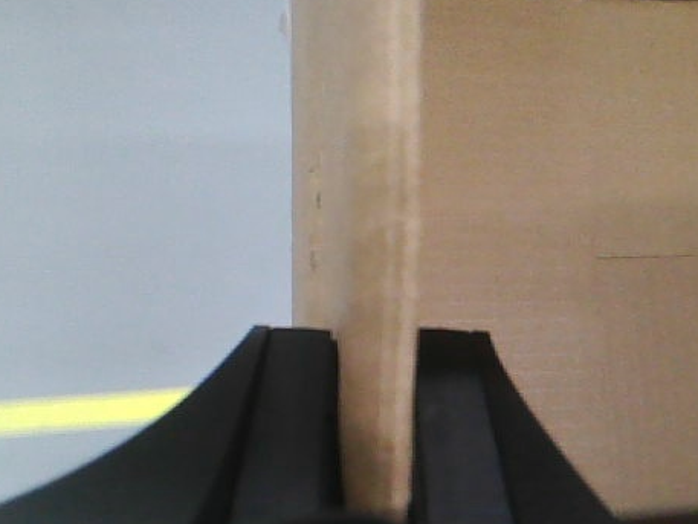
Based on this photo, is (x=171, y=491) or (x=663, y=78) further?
(x=663, y=78)

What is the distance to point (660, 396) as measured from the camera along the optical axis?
13.33 inches

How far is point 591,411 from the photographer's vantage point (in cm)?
33.2

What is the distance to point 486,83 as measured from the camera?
350 millimetres

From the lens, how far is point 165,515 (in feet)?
0.217

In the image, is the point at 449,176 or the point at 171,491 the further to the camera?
the point at 449,176

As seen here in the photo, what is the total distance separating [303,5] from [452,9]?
0.217 metres

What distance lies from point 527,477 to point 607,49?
1.088 feet

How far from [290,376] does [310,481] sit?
0.060 ft

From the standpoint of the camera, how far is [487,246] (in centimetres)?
33.8

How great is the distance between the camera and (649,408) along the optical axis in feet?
1.106

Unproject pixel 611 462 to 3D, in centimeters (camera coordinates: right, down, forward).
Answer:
(11.3, 8.5, 33.2)

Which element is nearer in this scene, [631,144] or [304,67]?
[304,67]

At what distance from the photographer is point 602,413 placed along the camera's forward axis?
0.333 metres

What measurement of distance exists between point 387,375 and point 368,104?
0.031m

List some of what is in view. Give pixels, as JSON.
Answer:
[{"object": "pale grey floor", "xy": [66, 185]}]

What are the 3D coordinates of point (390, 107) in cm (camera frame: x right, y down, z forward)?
(0.5, -1.7, 8.3)

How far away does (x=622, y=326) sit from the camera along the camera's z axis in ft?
1.122
